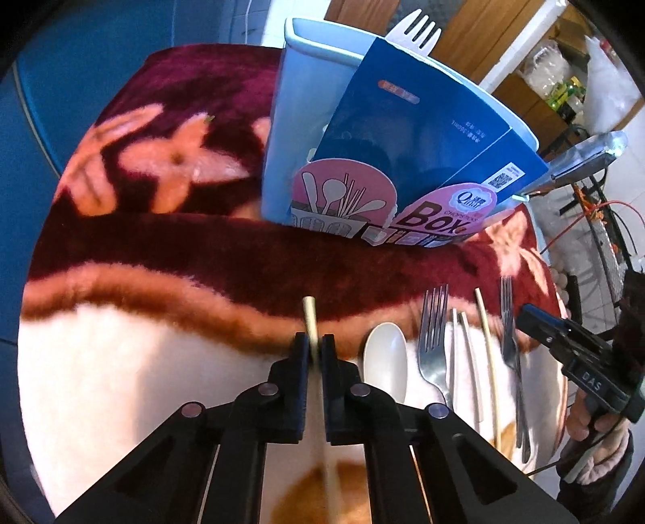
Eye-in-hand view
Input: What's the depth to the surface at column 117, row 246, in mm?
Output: approximately 112 mm
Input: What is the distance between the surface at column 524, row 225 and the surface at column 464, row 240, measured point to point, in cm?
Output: approximately 18.6 cm
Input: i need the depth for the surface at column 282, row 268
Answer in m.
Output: approximately 0.136 m
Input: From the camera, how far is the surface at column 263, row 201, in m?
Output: approximately 0.142 m
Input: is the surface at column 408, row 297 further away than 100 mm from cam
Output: yes
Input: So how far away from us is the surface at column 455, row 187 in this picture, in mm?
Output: approximately 102 mm
